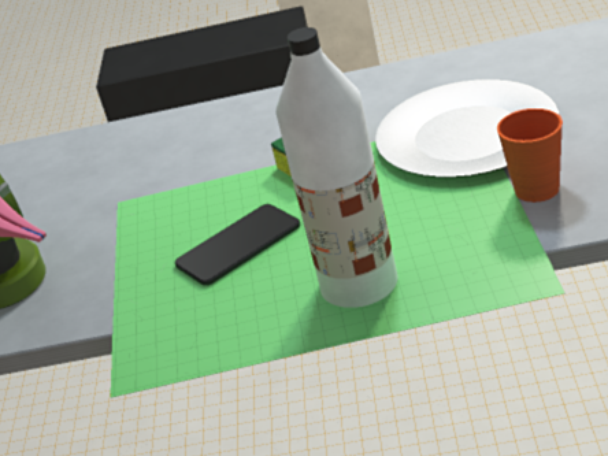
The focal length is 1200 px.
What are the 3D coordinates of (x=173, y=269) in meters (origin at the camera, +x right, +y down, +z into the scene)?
(-0.158, 0.049, 1.442)

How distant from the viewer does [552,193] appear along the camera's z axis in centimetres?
139.9

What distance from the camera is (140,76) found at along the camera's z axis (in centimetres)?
279.0

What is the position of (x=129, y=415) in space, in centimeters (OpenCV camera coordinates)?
(-38.0, 40.8, 260.8)

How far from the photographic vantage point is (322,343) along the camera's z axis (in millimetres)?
1274

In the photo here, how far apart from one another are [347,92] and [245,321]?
0.296 meters

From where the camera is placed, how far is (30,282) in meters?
1.452

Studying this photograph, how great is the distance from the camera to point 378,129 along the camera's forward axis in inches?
62.32

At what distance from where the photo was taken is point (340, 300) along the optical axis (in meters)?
1.312

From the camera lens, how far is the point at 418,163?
59.06 inches

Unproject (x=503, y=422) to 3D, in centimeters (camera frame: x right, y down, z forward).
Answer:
(38.9, 37.9, 237.0)

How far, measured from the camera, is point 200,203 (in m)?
1.551

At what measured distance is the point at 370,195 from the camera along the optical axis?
49.14 inches

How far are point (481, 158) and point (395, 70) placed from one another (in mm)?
299
